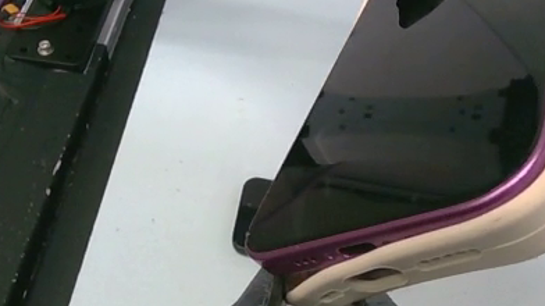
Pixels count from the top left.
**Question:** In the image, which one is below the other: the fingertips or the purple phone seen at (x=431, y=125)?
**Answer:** the fingertips

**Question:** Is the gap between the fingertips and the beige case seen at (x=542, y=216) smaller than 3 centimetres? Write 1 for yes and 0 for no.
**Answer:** 0

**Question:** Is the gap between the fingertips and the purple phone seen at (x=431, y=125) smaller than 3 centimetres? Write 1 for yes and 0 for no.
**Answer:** 0

